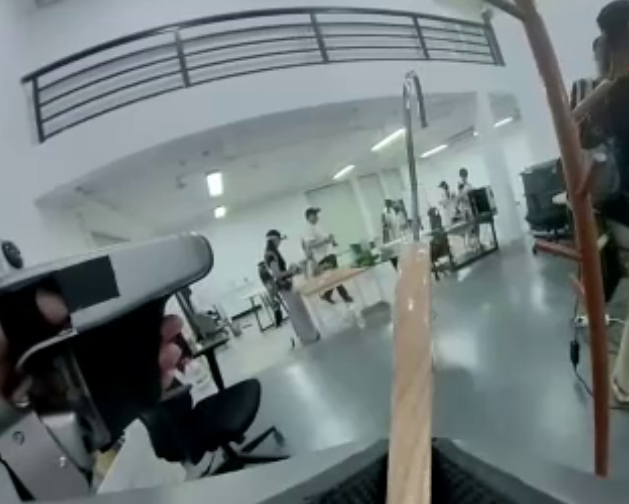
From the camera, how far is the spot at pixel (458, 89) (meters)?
3.945
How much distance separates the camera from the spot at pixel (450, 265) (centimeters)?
404.1
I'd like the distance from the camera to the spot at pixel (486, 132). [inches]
162.5
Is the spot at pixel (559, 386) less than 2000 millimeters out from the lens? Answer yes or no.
Yes
